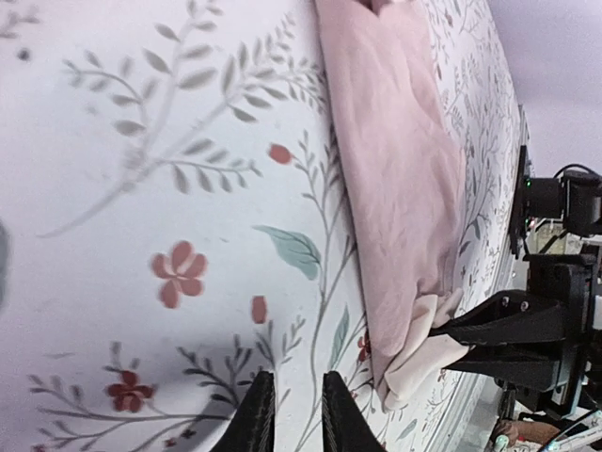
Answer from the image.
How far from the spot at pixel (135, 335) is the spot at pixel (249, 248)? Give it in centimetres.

4.1

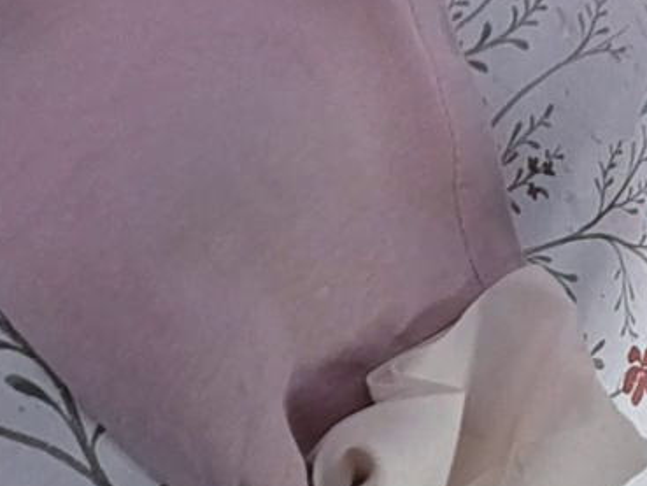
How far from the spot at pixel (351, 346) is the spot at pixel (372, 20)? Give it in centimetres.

5.6

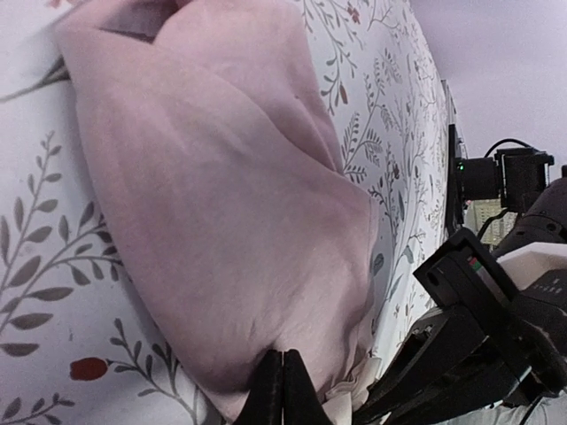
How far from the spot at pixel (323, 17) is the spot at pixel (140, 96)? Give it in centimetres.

12.7

